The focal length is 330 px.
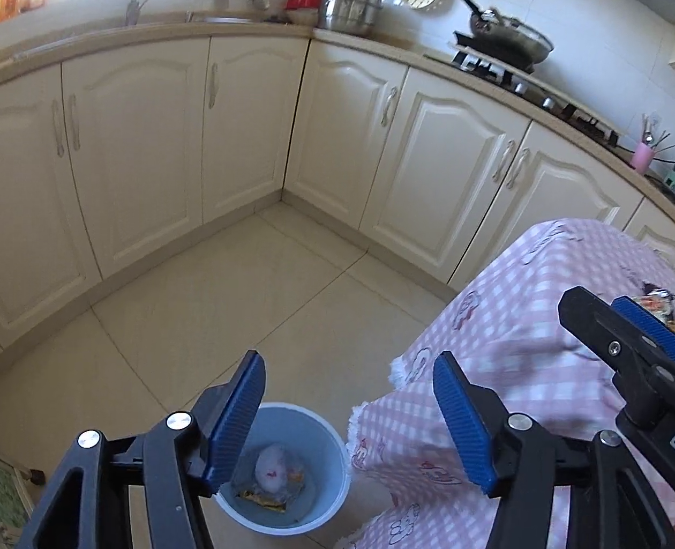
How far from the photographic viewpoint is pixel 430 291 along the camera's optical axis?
1.259 m

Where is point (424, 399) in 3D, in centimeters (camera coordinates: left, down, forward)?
(-8.6, 12.5, 30.7)

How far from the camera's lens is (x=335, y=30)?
1189 millimetres

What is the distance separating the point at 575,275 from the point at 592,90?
1.319m

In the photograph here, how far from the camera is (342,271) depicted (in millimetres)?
1248

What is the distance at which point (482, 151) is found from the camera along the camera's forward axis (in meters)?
0.875

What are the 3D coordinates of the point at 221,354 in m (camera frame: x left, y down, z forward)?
(0.333, 0.228, 0.890)

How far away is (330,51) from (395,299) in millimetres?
936

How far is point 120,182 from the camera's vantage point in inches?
29.40

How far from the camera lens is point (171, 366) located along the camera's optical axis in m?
0.817

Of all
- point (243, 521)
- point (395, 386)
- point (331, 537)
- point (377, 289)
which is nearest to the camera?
point (243, 521)

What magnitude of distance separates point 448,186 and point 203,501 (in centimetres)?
112.4

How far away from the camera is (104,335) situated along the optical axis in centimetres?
81.1

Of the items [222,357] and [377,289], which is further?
[377,289]

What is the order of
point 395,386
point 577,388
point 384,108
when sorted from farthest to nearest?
point 384,108
point 395,386
point 577,388

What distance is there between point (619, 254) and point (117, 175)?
3.537 ft

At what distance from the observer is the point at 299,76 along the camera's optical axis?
3.540 feet

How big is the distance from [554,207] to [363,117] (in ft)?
2.272

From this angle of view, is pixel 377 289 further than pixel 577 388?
Yes

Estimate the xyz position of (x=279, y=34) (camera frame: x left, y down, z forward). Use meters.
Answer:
(0.199, -0.789, 0.870)

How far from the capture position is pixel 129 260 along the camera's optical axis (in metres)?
0.921

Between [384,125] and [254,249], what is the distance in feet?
2.140

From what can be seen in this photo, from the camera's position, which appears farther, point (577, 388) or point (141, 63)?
point (141, 63)
